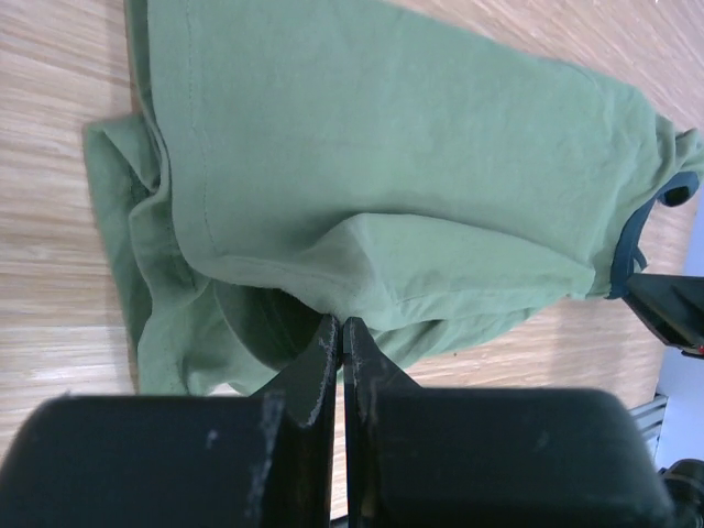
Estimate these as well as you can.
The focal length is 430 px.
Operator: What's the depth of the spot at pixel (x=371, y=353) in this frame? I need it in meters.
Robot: About 0.102 meters.
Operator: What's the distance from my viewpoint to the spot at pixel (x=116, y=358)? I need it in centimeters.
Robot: Maybe 19.1 centimeters.
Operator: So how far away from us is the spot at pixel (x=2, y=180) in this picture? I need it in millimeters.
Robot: Roughly 157 millimeters.
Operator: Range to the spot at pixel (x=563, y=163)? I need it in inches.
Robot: Its depth is about 14.0 inches.
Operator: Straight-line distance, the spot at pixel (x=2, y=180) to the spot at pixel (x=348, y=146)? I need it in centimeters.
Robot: About 15.1 centimeters, straight-line.
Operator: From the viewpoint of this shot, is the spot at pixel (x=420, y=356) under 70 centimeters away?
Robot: Yes
